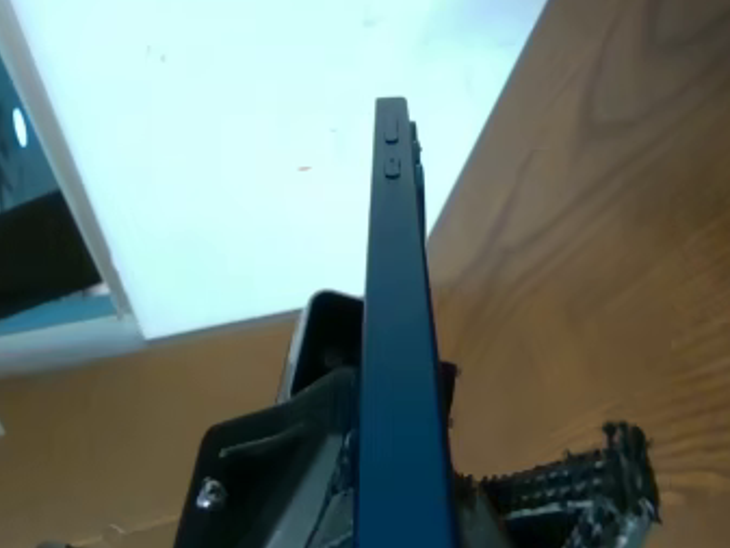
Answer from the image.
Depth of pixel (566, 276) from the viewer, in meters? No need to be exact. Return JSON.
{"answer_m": 0.54}
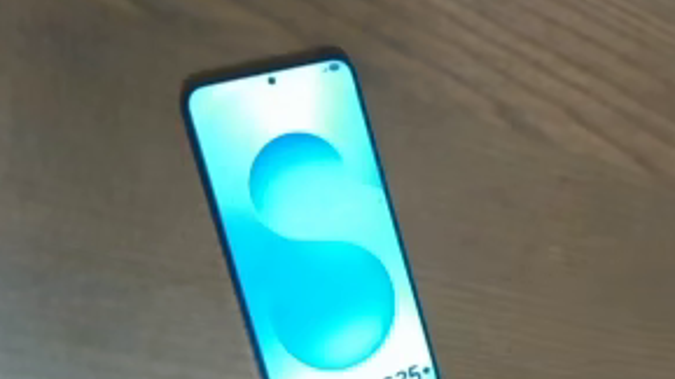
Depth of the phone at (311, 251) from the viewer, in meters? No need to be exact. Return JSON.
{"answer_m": 0.32}
